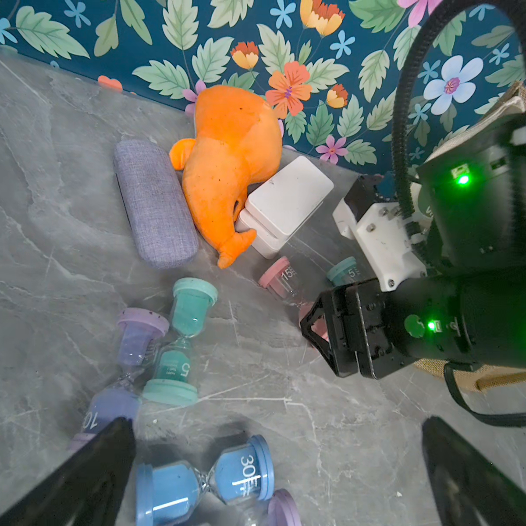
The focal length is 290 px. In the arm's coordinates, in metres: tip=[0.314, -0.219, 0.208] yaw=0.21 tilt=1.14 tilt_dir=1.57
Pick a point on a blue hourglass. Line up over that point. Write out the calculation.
Blue hourglass: at (204, 478)
Going straight down, the gripper lands at: (186, 465)
Error right in the picture: about 0.016 m
Error up in the picture: about -0.007 m
Picture right, in the arm's axes = (cos(yaw), sin(yaw)) = (cos(0.21), sin(0.21)) = (0.978, 0.208)
Picture up, in the arm's axes = (-sin(yaw), cos(yaw)) = (-0.208, 0.978)
Move = error right * picture right + error up * picture up = 0.016 * (0.978, 0.208) + (-0.007) * (-0.208, 0.978) = (0.017, -0.004) m
Goal = tip + move = (0.314, -0.219) + (0.017, -0.004) = (0.331, -0.223) m
Length of the move = sqrt(0.017^2 + (-0.004)^2) = 0.017 m
Lined up to begin with (within 0.02 m)? 0.017 < 0.02, so yes
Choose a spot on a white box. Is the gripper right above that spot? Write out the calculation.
White box: at (286, 201)
Going straight down, the gripper lands at: (186, 465)
Error right in the picture: about 0.065 m
Error up in the picture: about 0.257 m
Picture right, in the arm's axes = (cos(yaw), sin(yaw)) = (cos(0.21), sin(0.21)) = (0.978, 0.208)
Picture up, in the arm's axes = (-sin(yaw), cos(yaw)) = (-0.208, 0.978)
Move = error right * picture right + error up * picture up = 0.065 * (0.978, 0.208) + 0.257 * (-0.208, 0.978) = (0.010, 0.265) m
Goal = tip + move = (0.314, -0.219) + (0.010, 0.265) = (0.324, 0.046) m
Length of the move = sqrt(0.010^2 + 0.265^2) = 0.265 m
Lined up (within 0.02 m)? 0.265 >= 0.02, so no
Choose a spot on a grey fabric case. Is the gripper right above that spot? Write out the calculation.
Grey fabric case: at (154, 205)
Going straight down, the gripper lands at: (186, 465)
Error right in the picture: about -0.075 m
Error up in the picture: about 0.207 m
Picture right, in the arm's axes = (cos(yaw), sin(yaw)) = (cos(0.21), sin(0.21)) = (0.978, 0.208)
Picture up, in the arm's axes = (-sin(yaw), cos(yaw)) = (-0.208, 0.978)
Move = error right * picture right + error up * picture up = -0.075 * (0.978, 0.208) + 0.207 * (-0.208, 0.978) = (-0.116, 0.187) m
Goal = tip + move = (0.314, -0.219) + (-0.116, 0.187) = (0.198, -0.032) m
Length of the move = sqrt((-0.116)^2 + 0.187^2) = 0.220 m
Lined up (within 0.02 m)? 0.220 >= 0.02, so no
